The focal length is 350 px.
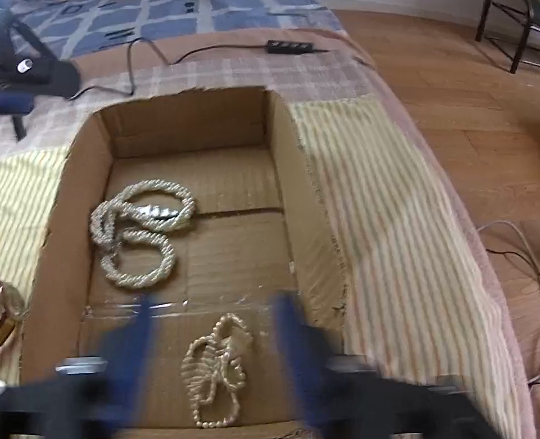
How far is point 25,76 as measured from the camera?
4.29 inches

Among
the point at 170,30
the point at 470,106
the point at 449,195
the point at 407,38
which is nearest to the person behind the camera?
the point at 449,195

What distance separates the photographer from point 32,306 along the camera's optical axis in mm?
161

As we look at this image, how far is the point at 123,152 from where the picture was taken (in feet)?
1.007

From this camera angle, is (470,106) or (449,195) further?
(470,106)

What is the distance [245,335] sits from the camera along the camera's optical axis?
0.700 ft

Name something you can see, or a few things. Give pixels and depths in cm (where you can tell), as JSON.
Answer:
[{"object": "cardboard box", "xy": [190, 118], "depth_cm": 29.6}, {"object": "long twisted pearl necklace", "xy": [139, 230]}, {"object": "shorter pearl strand", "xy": [218, 371]}]

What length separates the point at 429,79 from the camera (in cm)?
107.9

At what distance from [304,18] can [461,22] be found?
62.21 inches

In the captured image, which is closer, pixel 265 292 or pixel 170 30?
pixel 265 292

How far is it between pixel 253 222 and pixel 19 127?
0.342 m

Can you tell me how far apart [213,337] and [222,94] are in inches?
7.82

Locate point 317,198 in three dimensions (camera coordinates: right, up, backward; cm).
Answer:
(2.9, 1.3, -21.1)

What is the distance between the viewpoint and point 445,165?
0.812 meters

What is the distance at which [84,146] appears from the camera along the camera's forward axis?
0.834 feet

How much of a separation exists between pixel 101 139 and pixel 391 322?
0.288m

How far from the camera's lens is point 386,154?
322 millimetres

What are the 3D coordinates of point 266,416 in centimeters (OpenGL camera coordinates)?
(0.2, -11.8, -18.4)
